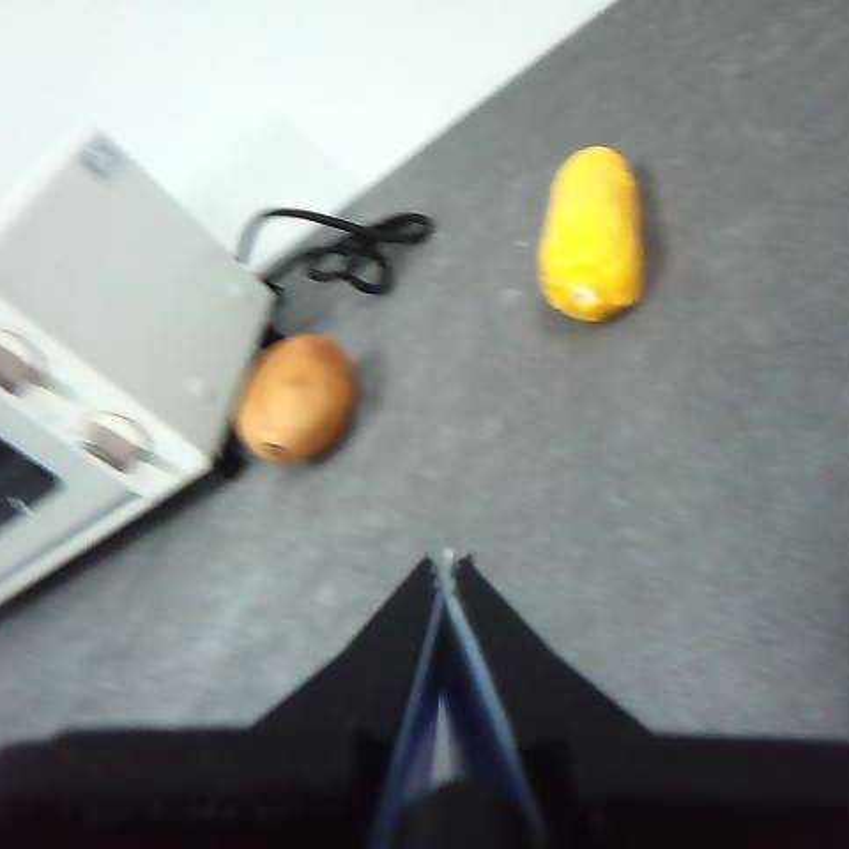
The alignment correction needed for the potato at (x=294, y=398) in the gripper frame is 0.088 metres to the left and 0.080 metres down.
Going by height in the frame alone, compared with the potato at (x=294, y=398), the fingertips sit lower.
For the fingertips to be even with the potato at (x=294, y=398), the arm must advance 0.313 metres.
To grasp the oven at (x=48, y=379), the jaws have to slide left.
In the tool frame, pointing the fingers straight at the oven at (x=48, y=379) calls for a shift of 0.235 metres to the left and 0.074 metres down.
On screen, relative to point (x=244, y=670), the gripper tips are higher.
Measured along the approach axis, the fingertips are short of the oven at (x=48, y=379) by 0.332 metres.
